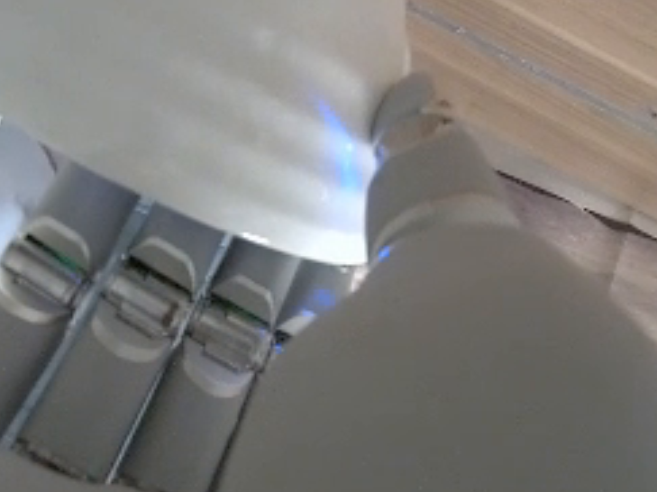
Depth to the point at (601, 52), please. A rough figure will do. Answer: Its depth is about 44 cm.
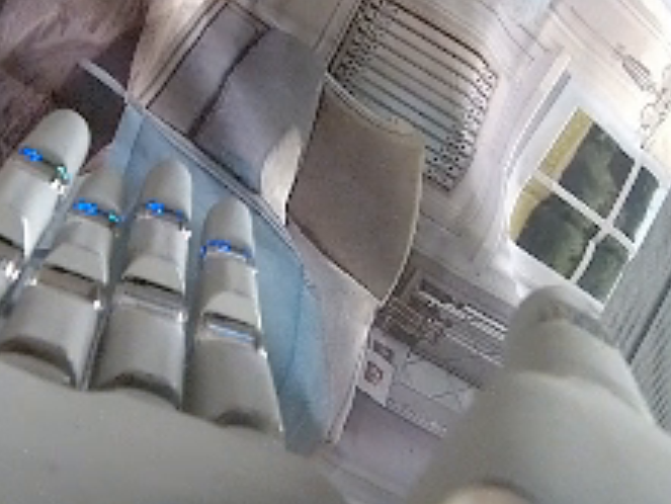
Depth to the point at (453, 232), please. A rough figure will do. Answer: Its depth is about 80 cm.
